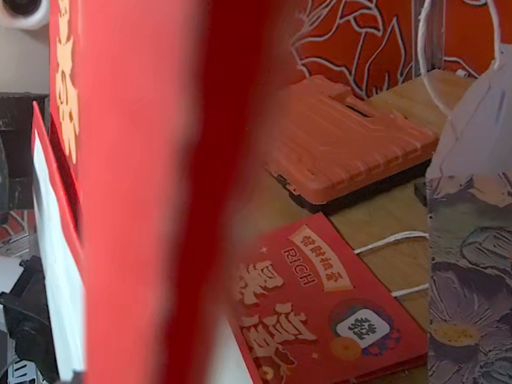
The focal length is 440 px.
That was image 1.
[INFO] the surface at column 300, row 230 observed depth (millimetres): 664
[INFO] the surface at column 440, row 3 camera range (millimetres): 918
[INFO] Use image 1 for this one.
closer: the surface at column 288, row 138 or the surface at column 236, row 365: surface at column 236, row 365
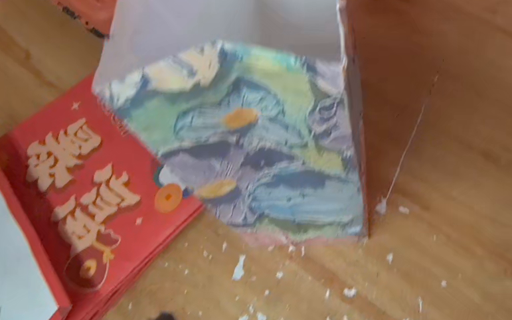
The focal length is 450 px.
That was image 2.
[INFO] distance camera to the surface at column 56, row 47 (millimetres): 599
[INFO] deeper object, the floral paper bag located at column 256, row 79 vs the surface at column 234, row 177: surface at column 234, row 177
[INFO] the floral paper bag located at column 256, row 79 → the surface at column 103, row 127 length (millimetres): 354
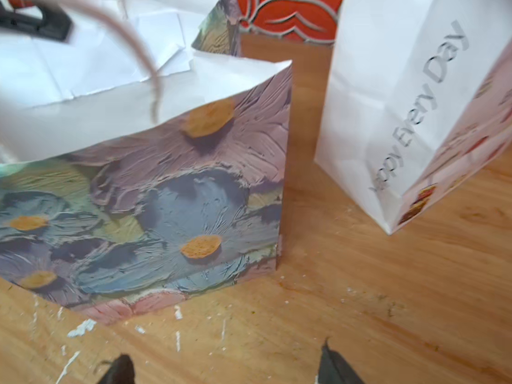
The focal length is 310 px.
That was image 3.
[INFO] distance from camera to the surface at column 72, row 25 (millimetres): 228
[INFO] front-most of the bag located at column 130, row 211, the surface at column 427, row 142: bag located at column 130, row 211
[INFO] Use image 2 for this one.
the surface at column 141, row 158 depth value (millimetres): 500
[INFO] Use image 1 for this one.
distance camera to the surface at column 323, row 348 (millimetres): 528
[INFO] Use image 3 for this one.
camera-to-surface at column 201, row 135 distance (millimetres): 160
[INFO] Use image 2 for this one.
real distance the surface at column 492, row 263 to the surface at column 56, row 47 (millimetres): 543
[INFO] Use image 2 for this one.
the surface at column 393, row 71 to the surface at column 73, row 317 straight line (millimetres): 367
